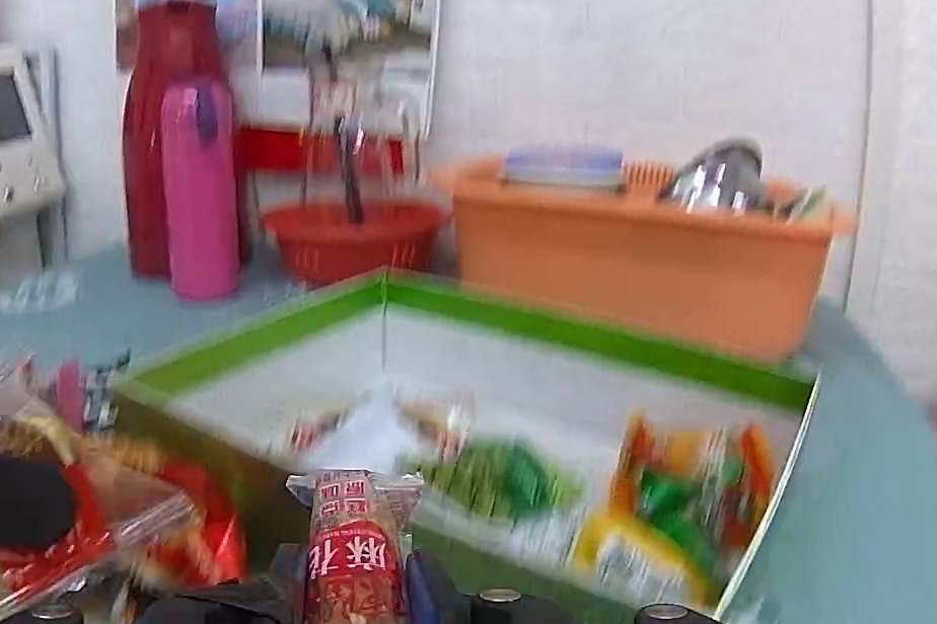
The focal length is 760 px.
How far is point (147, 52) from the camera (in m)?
0.699
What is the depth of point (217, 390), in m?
0.392
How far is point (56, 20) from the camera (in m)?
0.848
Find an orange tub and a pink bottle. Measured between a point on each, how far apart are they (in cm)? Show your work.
Orange tub: pixel (731, 283), depth ≈ 47.2 cm
Pink bottle: pixel (196, 108), depth ≈ 61.0 cm
Offset across the image ≈ 42.8 cm
Depth offset = 61.0 - 47.2 = 13.8 cm
Straight-line distance = √(offset across the image² + depth offset²) = √(42.8² + 13.8²) = 45.0 cm
